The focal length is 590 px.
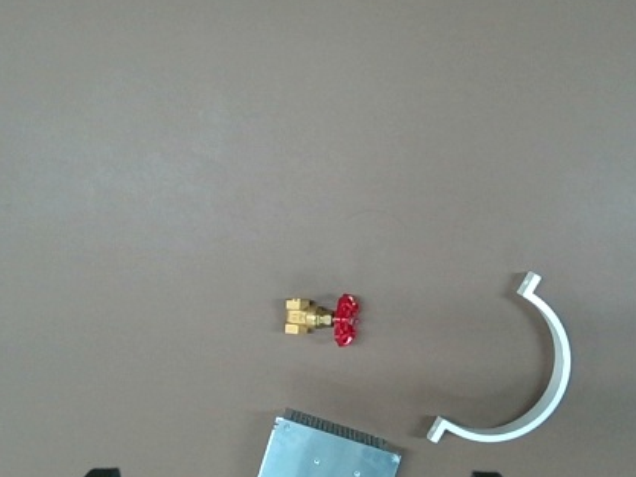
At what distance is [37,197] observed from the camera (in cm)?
62.6

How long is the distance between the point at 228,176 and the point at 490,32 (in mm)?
301

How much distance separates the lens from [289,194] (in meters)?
0.613

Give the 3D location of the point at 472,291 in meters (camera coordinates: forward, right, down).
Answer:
(0.602, 0.158, 0.055)

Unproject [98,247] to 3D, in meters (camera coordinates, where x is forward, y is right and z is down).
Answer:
(0.623, -0.229, 0.010)

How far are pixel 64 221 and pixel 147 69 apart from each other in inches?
7.07

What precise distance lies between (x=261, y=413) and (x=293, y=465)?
6.7 cm

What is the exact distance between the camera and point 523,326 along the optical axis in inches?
23.59

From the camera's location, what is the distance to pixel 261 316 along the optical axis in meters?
0.614

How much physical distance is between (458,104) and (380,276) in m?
0.191

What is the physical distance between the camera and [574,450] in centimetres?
59.6

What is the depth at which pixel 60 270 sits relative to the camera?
0.625 metres

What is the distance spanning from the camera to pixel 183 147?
0.618 m

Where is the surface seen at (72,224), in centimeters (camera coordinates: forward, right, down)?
(62.4, -25.6, -1.4)

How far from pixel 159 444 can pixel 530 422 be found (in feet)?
1.267

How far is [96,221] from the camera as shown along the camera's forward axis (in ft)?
2.044

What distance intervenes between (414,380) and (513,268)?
154 mm

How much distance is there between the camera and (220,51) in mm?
616
